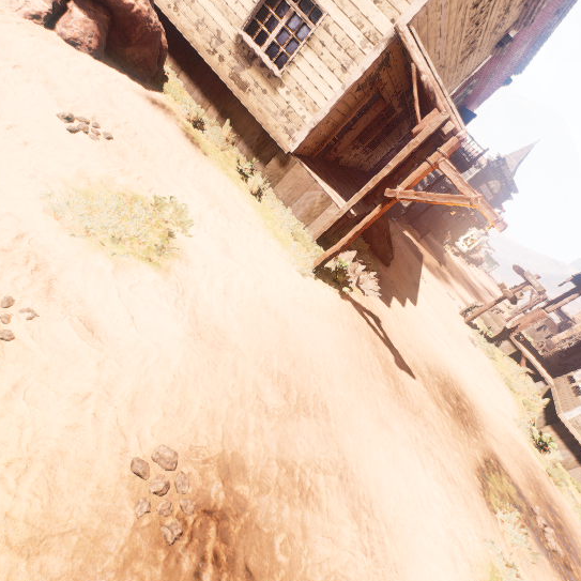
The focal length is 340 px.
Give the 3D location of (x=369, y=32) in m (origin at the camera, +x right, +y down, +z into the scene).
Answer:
(1.53, -5.01, 6.33)

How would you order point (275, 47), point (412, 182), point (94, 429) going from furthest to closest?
point (275, 47) > point (412, 182) > point (94, 429)

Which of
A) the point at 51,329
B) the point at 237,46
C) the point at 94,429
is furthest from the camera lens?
the point at 237,46

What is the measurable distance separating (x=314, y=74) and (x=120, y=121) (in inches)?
159

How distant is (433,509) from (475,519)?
1192 millimetres

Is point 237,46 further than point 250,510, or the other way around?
point 237,46

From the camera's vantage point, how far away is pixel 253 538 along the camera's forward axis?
2.85 meters

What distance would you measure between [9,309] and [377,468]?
428cm

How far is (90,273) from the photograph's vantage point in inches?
128

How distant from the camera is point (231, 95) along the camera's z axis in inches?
308

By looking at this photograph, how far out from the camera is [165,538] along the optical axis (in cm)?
241

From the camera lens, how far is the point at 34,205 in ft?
10.7

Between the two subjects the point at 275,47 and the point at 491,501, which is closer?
the point at 491,501

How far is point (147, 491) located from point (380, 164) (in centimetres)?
1832

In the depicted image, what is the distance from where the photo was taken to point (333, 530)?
135 inches

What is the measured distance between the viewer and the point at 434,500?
4992 millimetres

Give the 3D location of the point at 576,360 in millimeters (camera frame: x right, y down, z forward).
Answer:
(14166, 3386, 16947)

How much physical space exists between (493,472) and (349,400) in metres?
4.42

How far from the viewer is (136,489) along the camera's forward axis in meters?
2.48

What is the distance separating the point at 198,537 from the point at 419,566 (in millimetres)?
2802

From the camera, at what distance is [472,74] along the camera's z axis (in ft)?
48.9

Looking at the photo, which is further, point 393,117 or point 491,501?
point 393,117

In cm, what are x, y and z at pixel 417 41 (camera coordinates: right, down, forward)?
(238, -468, 610)
